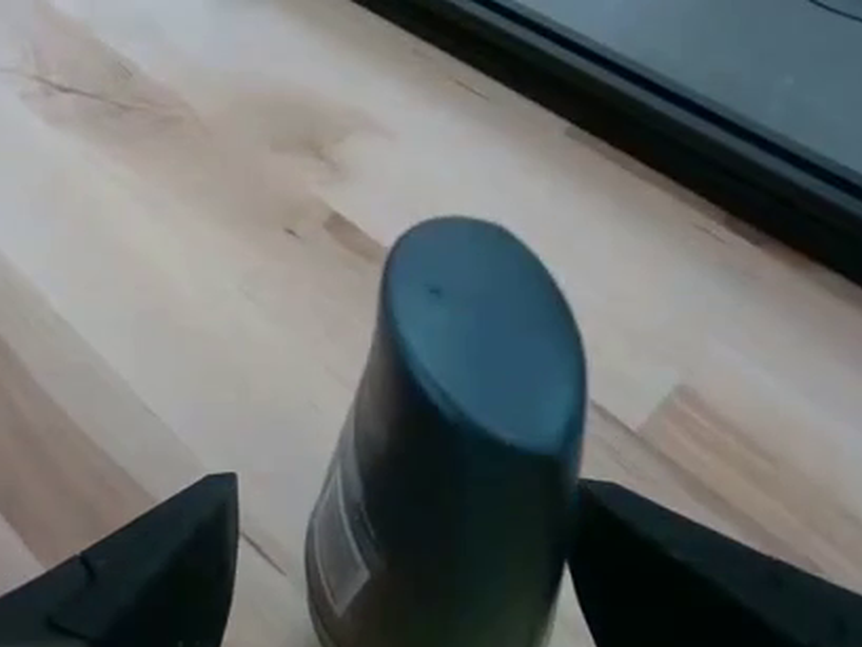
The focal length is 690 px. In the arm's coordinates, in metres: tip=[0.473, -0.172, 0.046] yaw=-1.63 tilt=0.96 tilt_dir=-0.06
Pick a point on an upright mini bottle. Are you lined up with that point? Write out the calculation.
Upright mini bottle: at (447, 464)
Going straight down, the gripper lands at: (401, 499)
Offset right in the picture ≈ 0.002 m
Offset up in the picture ≈ -0.012 m (as if seen from straight overhead; perspective puts the point's pixel above the landing spot)
Picture right, in the arm's axes = (cos(yaw), sin(yaw)) = (cos(-1.63), sin(-1.63)) = (-0.059, -0.998)
Picture up, in the arm's axes = (-sin(yaw), cos(yaw)) = (0.998, -0.059)
Move = offset right × picture right + offset up × picture up = 0.002 × (-0.059, -0.998) + (-0.012) × (0.998, -0.059) = (-0.012, -0.001) m
New position = tip + move = (0.473, -0.172) + (-0.012, -0.001) = (0.461, -0.173) m
Distance to move = √((-0.012)² + (-0.001)²) = 0.012 m
Lined up (within 0.02 m)? 0.012 < 0.02, so yes
